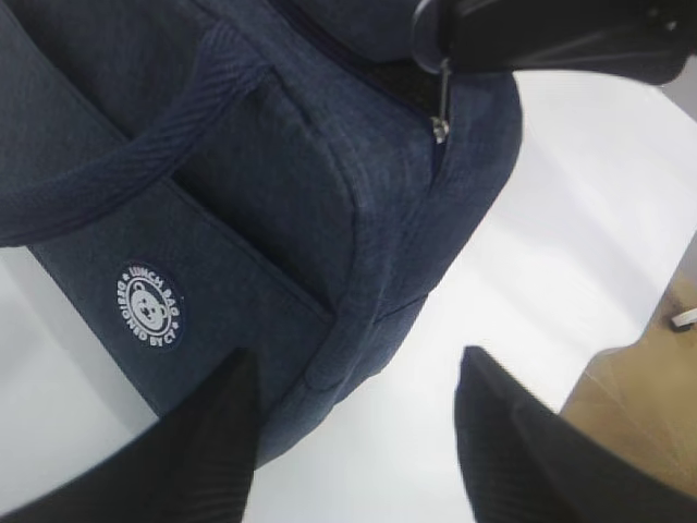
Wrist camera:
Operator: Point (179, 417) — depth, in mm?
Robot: That's 88 millimetres.
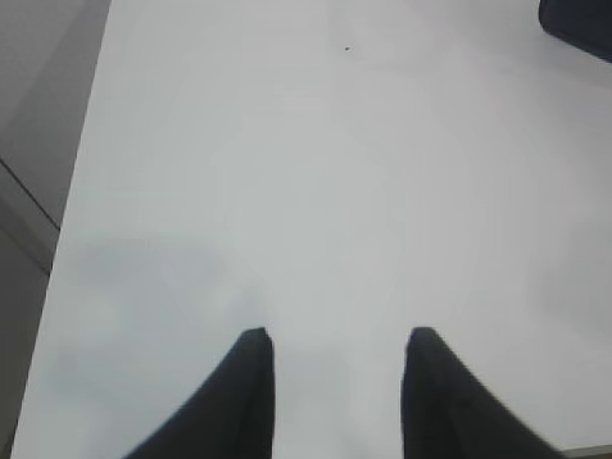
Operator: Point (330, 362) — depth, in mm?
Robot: That's 341 millimetres.
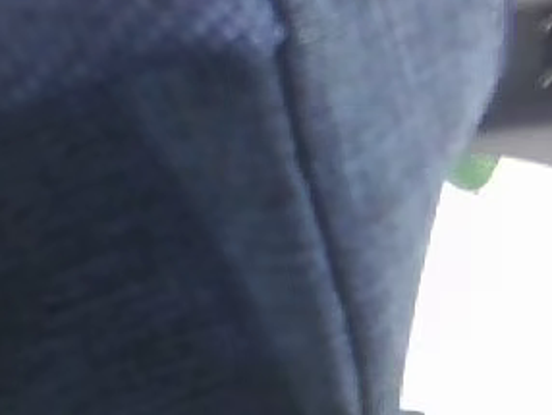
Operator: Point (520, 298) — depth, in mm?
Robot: That's 459 millimetres.
